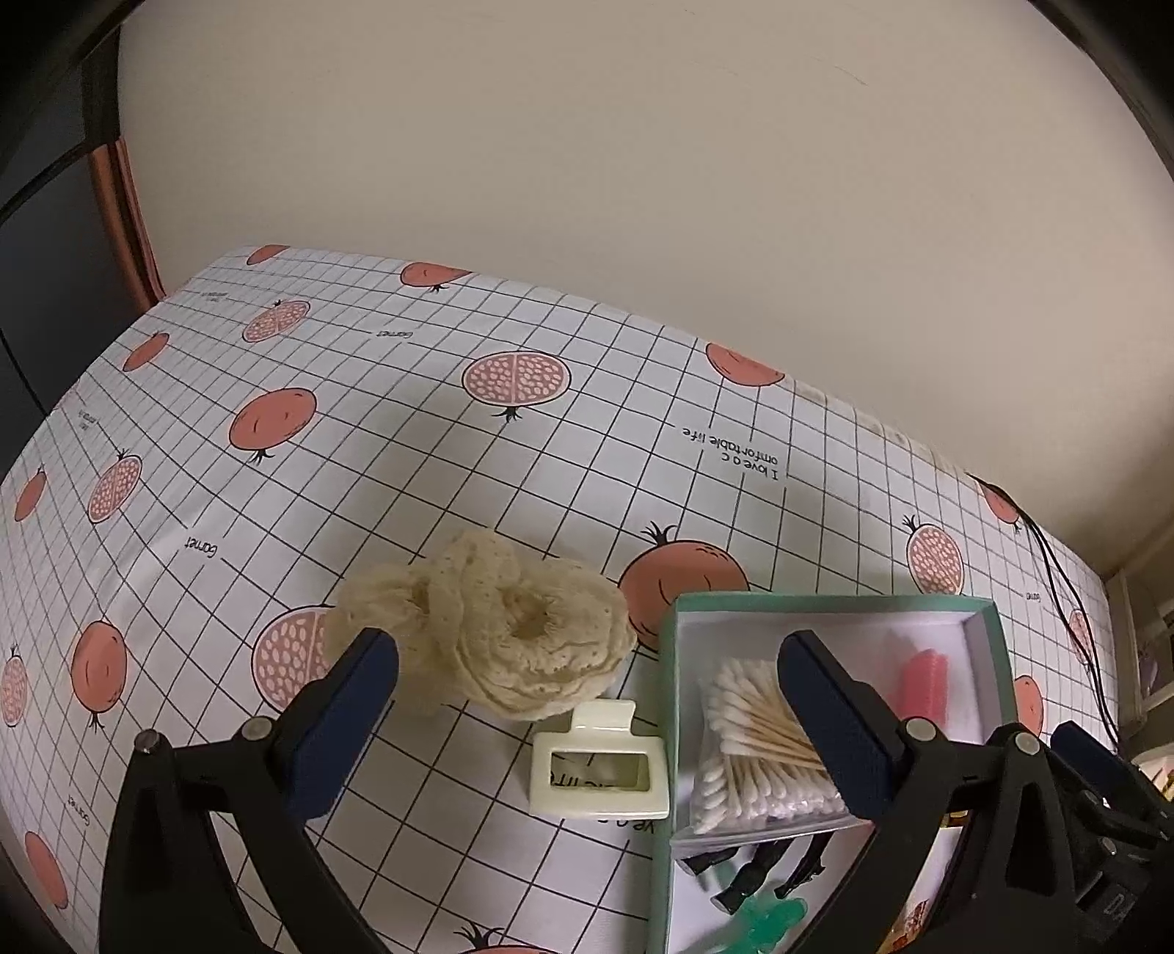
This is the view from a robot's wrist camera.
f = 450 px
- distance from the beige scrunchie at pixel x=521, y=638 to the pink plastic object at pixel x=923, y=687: 207 mm.
